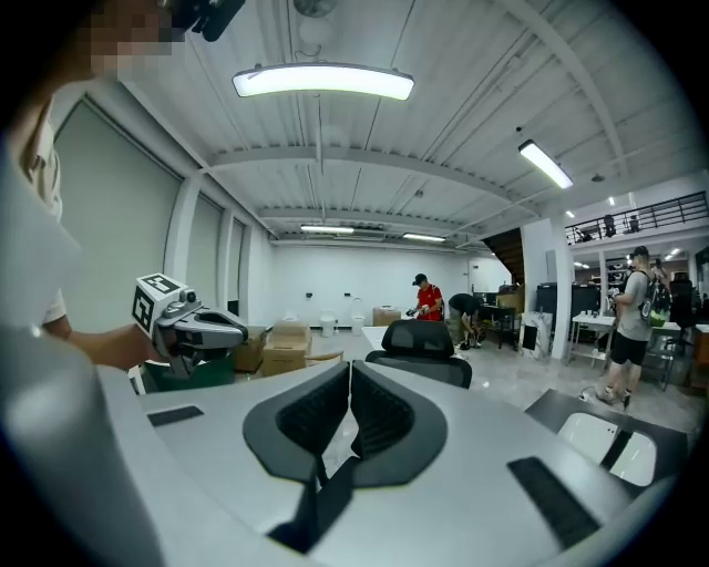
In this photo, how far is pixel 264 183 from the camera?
7.876 ft

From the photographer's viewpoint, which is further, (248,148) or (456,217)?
(456,217)

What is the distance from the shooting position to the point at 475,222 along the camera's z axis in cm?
319.7

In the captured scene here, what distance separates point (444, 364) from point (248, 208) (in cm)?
377.2

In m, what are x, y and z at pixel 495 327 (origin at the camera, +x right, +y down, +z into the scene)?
(3.348, 1.127, 3.189)

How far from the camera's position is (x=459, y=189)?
8.004 ft

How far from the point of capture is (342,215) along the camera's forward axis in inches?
140.41

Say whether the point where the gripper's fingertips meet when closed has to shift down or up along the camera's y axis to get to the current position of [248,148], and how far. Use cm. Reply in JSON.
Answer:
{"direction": "up", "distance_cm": 173.4}

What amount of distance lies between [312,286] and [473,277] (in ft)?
16.934

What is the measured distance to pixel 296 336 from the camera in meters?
2.449

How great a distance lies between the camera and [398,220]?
3704mm

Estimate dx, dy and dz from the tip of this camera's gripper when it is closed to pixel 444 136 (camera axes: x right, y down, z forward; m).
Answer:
(1.044, -1.698, 1.320)

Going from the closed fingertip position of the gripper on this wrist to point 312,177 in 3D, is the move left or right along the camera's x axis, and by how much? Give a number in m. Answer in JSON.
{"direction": "left", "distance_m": 0.656}

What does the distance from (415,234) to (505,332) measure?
3.283m

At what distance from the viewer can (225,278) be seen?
2.475 m

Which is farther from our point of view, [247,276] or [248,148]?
[247,276]

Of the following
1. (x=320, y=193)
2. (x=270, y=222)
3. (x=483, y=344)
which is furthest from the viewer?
(x=270, y=222)

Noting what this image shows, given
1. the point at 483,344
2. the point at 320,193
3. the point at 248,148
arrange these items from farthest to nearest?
the point at 483,344 → the point at 320,193 → the point at 248,148

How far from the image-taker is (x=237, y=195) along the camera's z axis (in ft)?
7.760

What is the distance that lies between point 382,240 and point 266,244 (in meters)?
3.320

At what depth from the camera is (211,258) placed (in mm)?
2315

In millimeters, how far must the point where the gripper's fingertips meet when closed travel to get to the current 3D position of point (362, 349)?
3719

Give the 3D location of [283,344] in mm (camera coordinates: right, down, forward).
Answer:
(-1007, 921, 2167)

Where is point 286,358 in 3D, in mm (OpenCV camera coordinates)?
(-908, 1048, 2020)

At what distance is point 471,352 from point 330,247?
4507 millimetres

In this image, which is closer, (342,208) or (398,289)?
(342,208)

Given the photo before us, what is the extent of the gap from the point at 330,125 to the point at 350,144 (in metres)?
0.368
